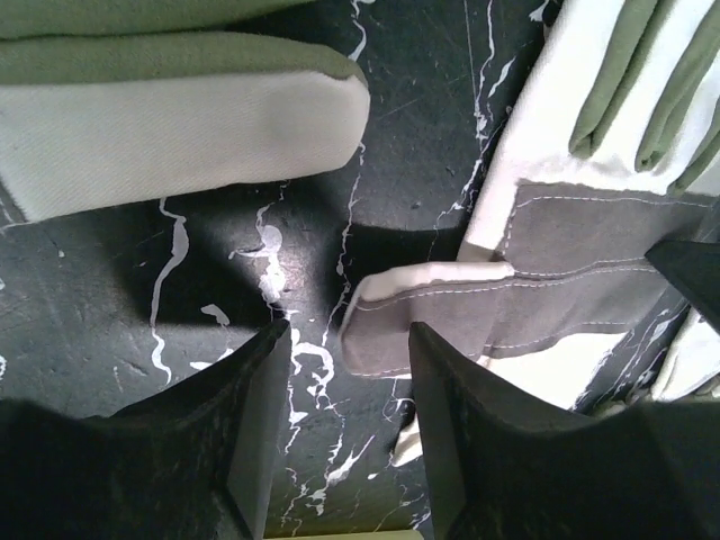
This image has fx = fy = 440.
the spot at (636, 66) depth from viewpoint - 14 centimetres.
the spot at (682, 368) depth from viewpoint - 31 centimetres.
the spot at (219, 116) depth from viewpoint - 9 centimetres.
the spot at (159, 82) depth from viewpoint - 9 centimetres.
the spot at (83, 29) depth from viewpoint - 8 centimetres.
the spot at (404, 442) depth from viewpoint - 23 centimetres.
